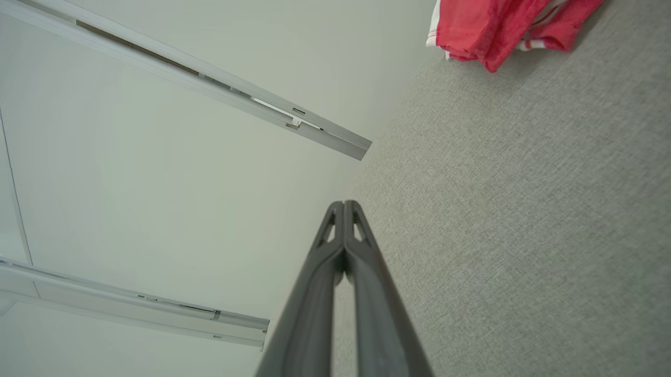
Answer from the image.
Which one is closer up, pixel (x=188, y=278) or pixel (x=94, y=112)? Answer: pixel (x=94, y=112)
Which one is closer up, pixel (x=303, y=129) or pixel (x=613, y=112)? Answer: pixel (x=613, y=112)
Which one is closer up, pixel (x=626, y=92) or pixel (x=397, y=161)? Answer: pixel (x=626, y=92)
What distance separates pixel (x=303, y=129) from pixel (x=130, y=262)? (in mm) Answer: 927
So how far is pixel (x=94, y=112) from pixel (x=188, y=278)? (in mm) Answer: 725
